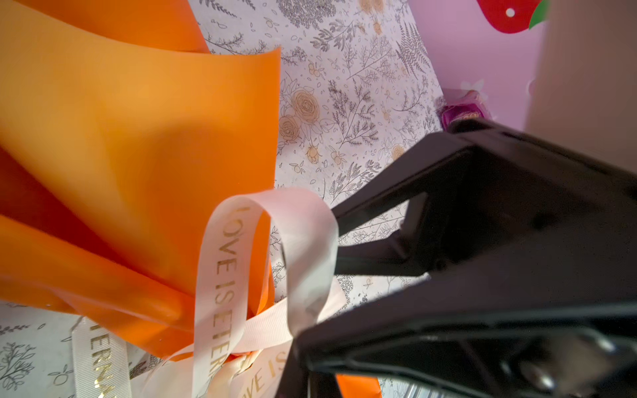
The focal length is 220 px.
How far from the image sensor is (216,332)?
0.355 ft

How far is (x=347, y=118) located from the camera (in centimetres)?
30.6

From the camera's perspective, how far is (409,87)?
1.346 feet

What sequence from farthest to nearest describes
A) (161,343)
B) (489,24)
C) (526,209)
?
1. (489,24)
2. (161,343)
3. (526,209)

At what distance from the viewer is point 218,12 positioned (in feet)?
0.732

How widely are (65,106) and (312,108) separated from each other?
0.224 meters

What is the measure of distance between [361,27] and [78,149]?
0.400 m

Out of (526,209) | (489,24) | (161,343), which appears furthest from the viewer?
(489,24)

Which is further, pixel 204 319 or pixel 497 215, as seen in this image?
pixel 204 319

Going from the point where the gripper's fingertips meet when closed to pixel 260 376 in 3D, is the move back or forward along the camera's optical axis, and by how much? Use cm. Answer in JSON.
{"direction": "forward", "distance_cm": 5.0}

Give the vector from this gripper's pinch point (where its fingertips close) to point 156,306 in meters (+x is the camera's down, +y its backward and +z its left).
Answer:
(-0.009, -0.007, 0.069)

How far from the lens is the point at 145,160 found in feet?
0.348

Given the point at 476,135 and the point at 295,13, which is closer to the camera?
the point at 476,135

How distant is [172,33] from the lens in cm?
11.9

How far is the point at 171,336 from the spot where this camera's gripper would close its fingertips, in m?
0.097

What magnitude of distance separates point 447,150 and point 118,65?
14.8cm

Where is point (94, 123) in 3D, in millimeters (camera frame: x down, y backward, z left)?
(-35, -96, 93)

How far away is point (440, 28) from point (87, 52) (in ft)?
2.066

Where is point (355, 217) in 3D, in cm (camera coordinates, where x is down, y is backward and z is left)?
(0.3, -8.4, -1.8)

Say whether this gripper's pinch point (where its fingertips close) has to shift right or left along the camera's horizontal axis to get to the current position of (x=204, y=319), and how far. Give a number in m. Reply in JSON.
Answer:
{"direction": "left", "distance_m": 0.046}

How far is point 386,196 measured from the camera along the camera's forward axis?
0.269 feet

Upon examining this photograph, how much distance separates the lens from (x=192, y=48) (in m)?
0.125

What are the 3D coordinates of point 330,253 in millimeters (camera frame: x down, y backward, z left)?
(16, -82, -8)

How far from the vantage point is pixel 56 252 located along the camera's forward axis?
0.078 meters

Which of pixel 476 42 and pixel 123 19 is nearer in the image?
pixel 123 19

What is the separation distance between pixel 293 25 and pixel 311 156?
0.157 metres

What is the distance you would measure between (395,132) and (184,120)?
1.100 ft
